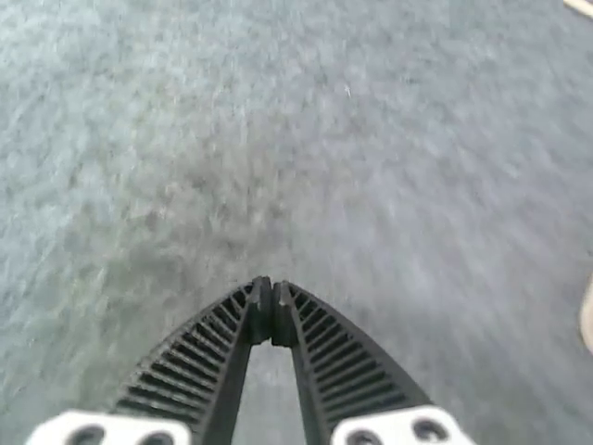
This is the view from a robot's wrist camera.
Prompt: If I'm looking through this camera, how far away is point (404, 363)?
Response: That's 6.5 inches.

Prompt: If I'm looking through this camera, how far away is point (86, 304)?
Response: That's 7.2 inches.

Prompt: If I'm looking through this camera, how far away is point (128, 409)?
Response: That's 3.1 inches.

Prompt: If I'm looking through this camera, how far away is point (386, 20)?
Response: That's 9.7 inches.

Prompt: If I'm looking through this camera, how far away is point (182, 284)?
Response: That's 7.2 inches.

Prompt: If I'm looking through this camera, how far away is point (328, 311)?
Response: That's 4.5 inches.

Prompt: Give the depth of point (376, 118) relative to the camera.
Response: 8.6 inches, roughly.

